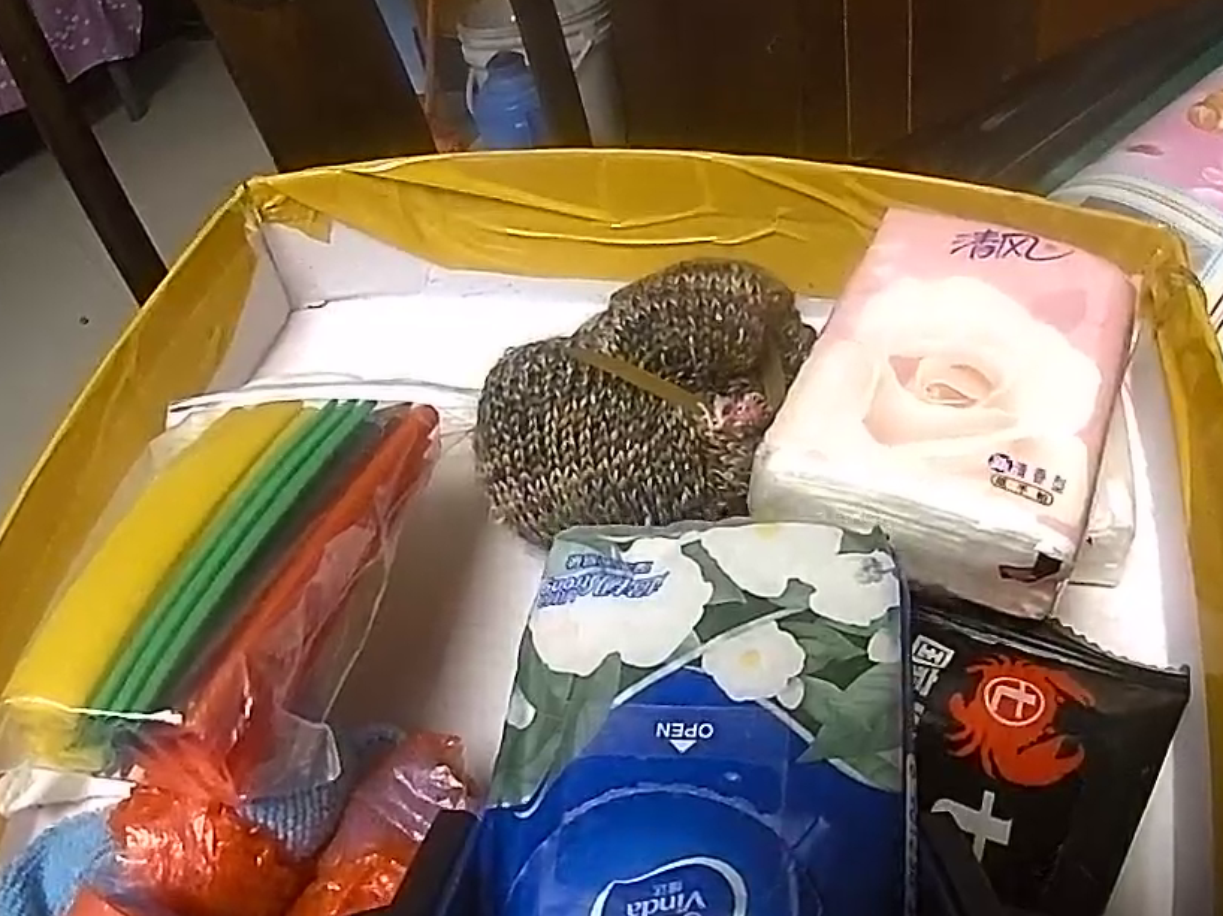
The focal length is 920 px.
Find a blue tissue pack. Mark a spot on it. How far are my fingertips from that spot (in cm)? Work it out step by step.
Where the fingertips would meet: pixel (698, 843), depth: about 12.9 cm
Blue tissue pack: pixel (691, 830), depth: about 10.3 cm
Forward = object depth - fingertip depth = 10.3 - 12.9 = -2.6 cm
Right of the fingertips: about -0.1 cm
Down from the fingertips: about -0.9 cm
Straight-line distance = sqrt(forward^2 + right^2 + down^2) = sqrt((-2.6)^2 + (-0.1)^2 + (-0.9)^2) = 2.8 cm
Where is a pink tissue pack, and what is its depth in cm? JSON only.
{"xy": [948, 413], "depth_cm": 14.5}
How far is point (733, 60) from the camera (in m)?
1.31
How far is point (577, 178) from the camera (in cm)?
19.8
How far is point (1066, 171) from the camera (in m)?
0.26
